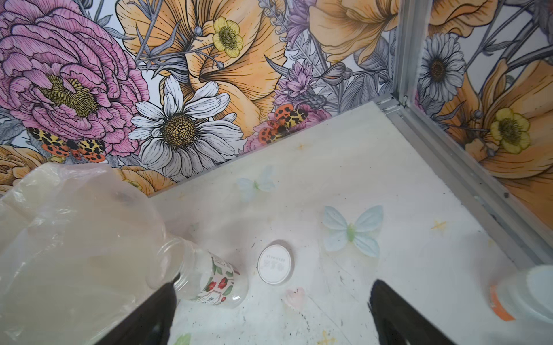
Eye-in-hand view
Q: If the gripper fingers can only open to 10 cm, is the round translucent-white lid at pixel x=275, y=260 too wide to fit between them? Answer yes or no.
A: no
Q: How do I get the plastic bag at pixel x=83, y=235 to the location of the round translucent-white lid at pixel x=275, y=260? Answer in camera directions: left/right, up/down, forward/back. Measure in centimetres. Positive means left and down and forward.
A: (-21.6, 7.8, 13.3)
Q: Is the plastic bag at pixel x=83, y=235 found to the left or right of the jar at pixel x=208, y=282 in this wrist-cam image?
A: left
